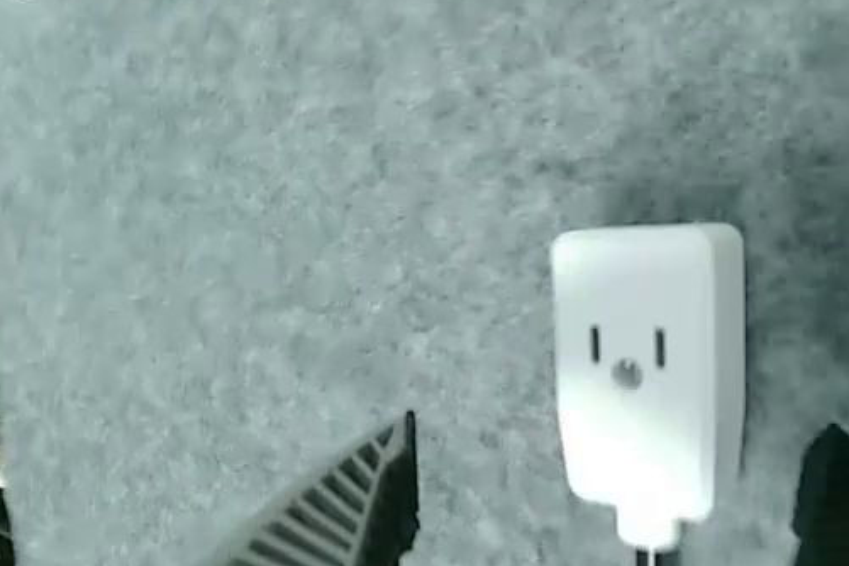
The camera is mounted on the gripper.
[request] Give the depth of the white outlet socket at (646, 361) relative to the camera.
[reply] About 13.7 centimeters from the camera.
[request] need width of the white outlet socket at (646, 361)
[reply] Around 3.5 centimeters across.
